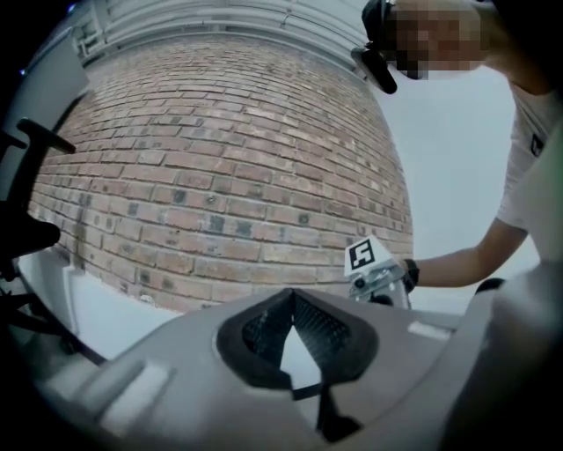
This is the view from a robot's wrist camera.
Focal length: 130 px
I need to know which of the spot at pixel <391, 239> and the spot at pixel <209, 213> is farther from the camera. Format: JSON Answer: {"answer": "spot at pixel <391, 239>"}
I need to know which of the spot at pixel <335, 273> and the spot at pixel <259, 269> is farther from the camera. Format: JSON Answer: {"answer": "spot at pixel <335, 273>"}
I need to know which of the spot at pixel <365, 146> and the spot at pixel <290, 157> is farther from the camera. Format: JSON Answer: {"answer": "spot at pixel <365, 146>"}
